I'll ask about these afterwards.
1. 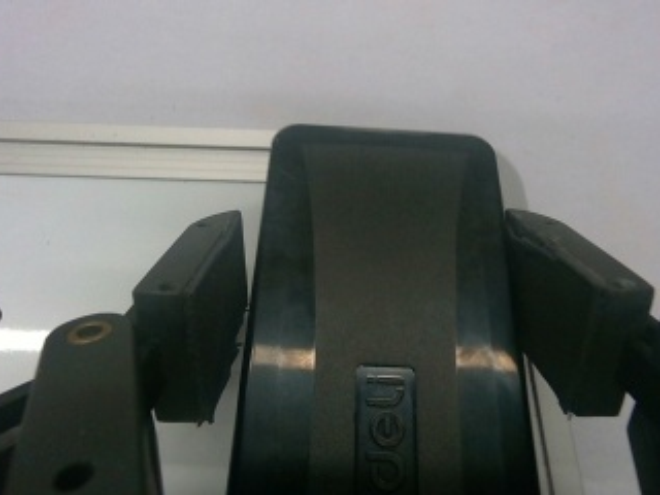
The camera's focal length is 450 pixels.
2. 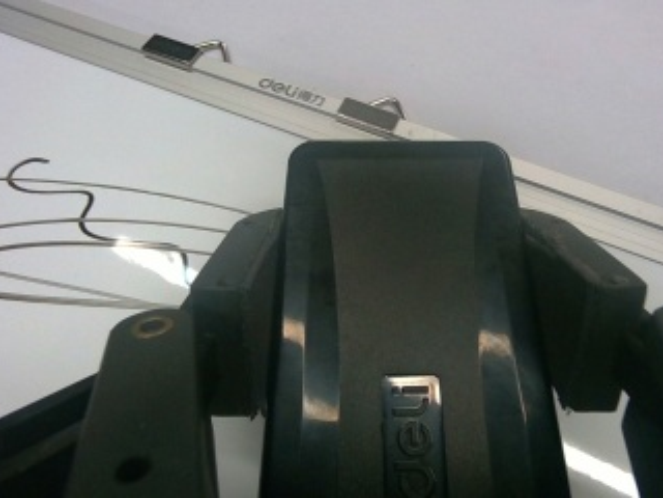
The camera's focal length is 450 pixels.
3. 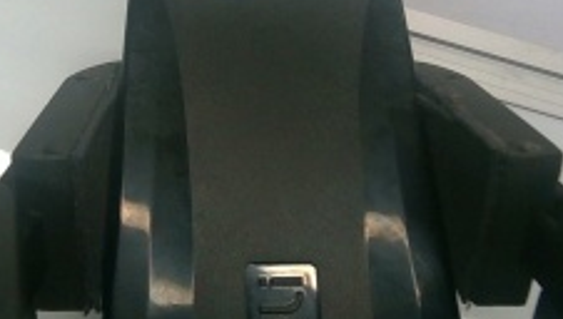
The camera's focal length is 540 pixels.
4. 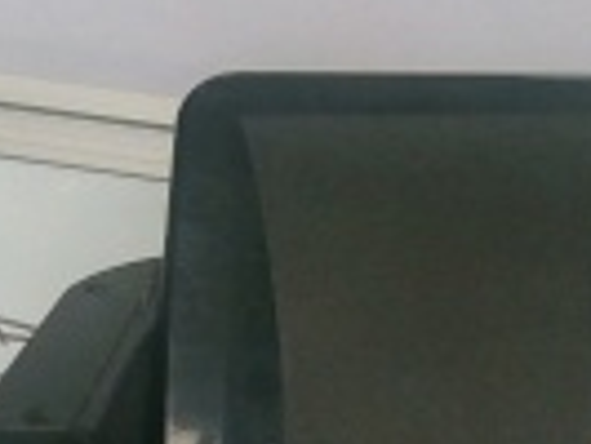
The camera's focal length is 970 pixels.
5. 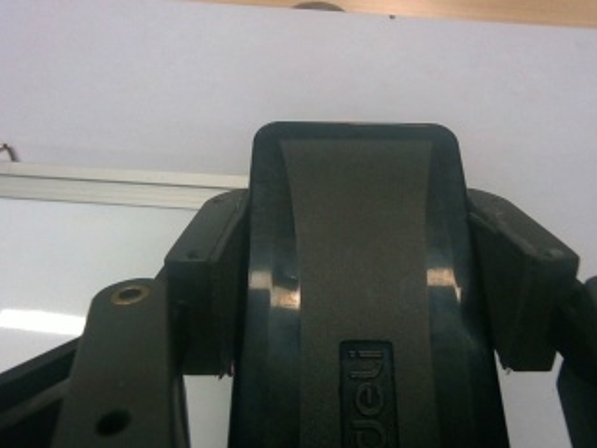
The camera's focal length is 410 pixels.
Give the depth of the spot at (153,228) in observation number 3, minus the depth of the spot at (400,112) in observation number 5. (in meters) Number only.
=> -0.135
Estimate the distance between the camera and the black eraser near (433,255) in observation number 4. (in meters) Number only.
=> 0.083
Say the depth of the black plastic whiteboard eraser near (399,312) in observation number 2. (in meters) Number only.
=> 0.074
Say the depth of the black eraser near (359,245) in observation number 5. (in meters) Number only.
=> 0.079
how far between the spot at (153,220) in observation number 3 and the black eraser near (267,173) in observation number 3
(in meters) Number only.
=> 0.017
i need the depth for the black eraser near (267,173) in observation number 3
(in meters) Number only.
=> 0.078
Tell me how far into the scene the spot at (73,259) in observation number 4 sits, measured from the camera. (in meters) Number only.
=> 0.166
